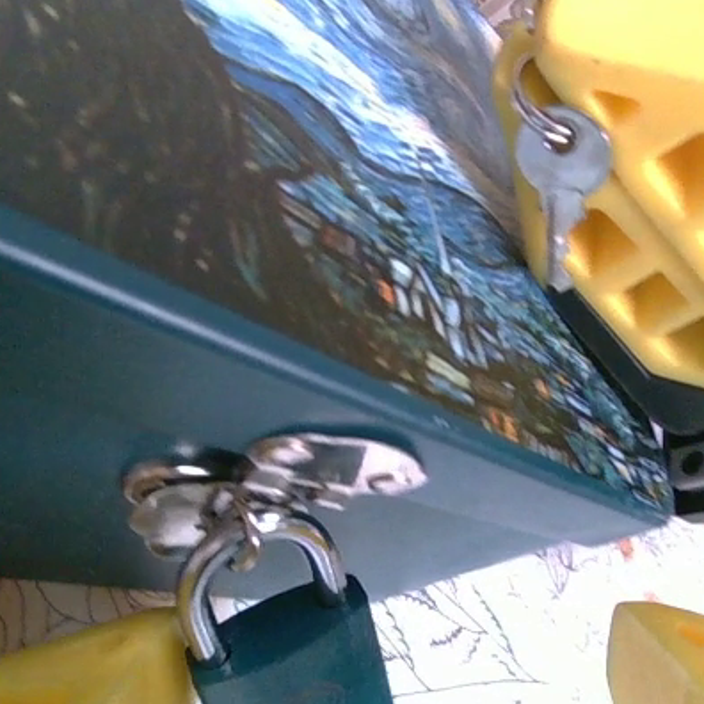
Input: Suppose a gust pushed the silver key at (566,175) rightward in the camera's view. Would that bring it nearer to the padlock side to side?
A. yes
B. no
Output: B.
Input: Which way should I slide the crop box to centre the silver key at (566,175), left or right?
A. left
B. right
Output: B.
